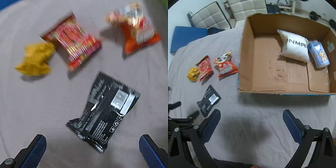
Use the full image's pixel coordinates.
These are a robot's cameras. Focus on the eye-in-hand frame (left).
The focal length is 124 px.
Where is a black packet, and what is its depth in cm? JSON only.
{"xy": [104, 113], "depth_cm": 19.6}
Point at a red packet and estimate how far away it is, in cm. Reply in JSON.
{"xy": [72, 42], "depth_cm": 19.7}
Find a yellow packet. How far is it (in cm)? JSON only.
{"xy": [34, 59], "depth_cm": 20.9}
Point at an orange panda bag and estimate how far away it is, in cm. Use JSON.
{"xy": [135, 30], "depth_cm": 16.4}
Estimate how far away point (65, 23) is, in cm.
19.9
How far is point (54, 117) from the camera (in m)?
0.231
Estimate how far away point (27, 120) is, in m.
0.244
